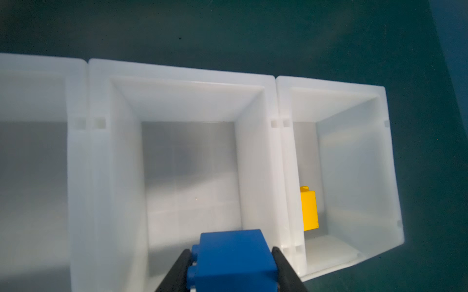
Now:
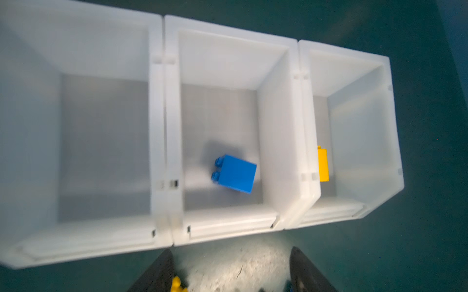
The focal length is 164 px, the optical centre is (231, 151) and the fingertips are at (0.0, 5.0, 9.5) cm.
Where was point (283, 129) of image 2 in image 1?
[262, 184]
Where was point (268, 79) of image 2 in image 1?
[245, 114]
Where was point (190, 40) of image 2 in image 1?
[131, 87]
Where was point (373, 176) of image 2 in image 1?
[369, 222]
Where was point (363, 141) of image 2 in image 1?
[357, 180]
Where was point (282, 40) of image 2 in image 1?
[256, 79]
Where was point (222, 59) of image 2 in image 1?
[183, 100]
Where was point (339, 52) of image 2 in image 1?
[326, 87]
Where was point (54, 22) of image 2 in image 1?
out of view
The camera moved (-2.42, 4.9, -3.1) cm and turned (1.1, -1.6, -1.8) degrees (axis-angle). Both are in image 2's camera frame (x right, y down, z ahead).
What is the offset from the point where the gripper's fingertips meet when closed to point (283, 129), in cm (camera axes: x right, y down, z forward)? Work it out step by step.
Same point in image 1: (262, 184)
Lens distortion: small
Corrected for the turn = (262, 184) rotated by (-1.1, 1.6, 1.8) degrees = (266, 189)
Disparity in y = 189 − 129 = 60 px
Pixels from centre = 189 − 151 = 38 px
Depth = (focal length × move down − pixels from centre × move ahead) / disparity = (164 × 4.9 − 38 × (-3.1)) / 60 = (803.6 − (-117.8)) / 60 = 921.4 / 60 = 15.4 cm
Right of the camera = (x − centre x) × depth / focal length = (283 − 231) × 15.4 / 164 = 4.9 cm
Down from the camera = (y − centre y) × depth / focal length = (129 − 151) × 15.4 / 164 = -2.1 cm
From the fingertips = (right, down, depth) − fingertips = (4.9, -2.1, 15.4) − (0.0, 5.0, 9.5) = (4.9, -7.1, 5.9) cm
If I closed now, would that point be between the fingertips? no
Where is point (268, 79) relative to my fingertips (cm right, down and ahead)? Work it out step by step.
Same point in image 1: (245, 114)
Lens distortion: small
Corrected for the turn = (245, 114) rotated by (-1.1, 1.6, 1.8) degrees = (251, 118)
Disparity in y = 118 − 79 = 39 px
Pixels from centre = 118 − 151 = -33 px
Depth = (focal length × move down − pixels from centre × move ahead) / disparity = (164 × 4.9 − (-33) × (-3.1)) / 39 = (803.6 − 102.3) / 39 = 701.3 / 39 = 18.0 cm
Right of the camera ≈ 4.0 cm
Down from the camera ≈ -7.4 cm
From the fingertips = (right, down, depth) − fingertips = (4.0, -7.4, 18.0) − (0.0, 5.0, 9.5) = (4.0, -12.4, 8.5) cm
If I closed now, would that point be between the fingertips? no
